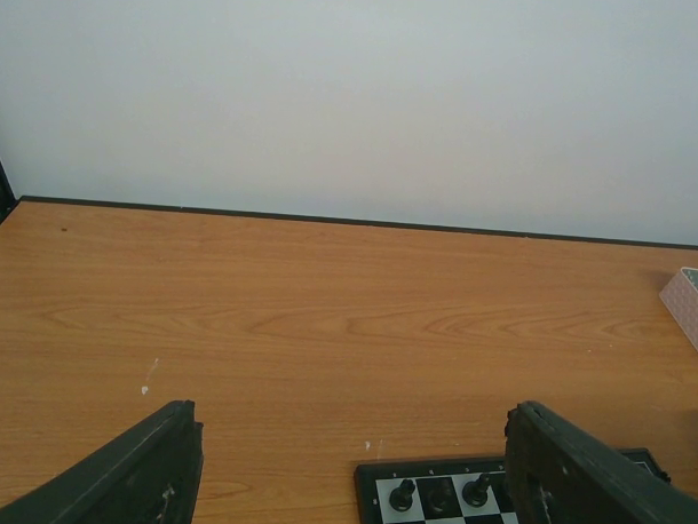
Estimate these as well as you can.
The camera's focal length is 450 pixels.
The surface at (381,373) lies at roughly 0.455m from the camera.
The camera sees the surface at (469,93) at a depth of 0.588m.
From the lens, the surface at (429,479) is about 0.360m away.
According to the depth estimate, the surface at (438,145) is 0.633m from the camera.
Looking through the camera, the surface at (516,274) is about 0.625m away.
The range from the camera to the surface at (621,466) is 0.065m.
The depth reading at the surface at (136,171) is 0.613m.
